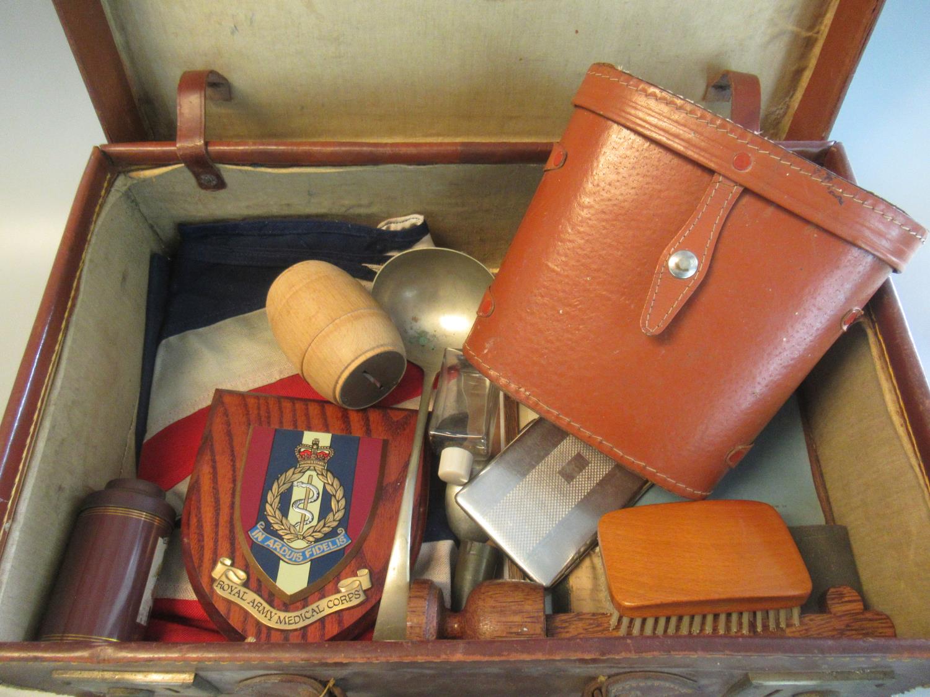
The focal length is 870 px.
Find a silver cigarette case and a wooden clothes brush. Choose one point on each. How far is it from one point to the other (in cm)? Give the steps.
Silver cigarette case: pixel (547, 498), depth ≈ 51.5 cm
Wooden clothes brush: pixel (702, 568), depth ≈ 45.3 cm
Gap across the image ≈ 8.0 cm
Depth gap = 51.5 − 45.3 = 6.2 cm
Straight-line distance = √(gap across the image² + depth gap²) = √(8.0² + 6.2²) = 10.1 cm
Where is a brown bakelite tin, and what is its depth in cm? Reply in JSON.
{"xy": [111, 564], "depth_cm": 47.6}
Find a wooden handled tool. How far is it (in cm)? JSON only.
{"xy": [530, 616], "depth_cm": 44.8}
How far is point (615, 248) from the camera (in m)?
0.46
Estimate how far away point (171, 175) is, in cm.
58.6
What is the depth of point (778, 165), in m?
0.43
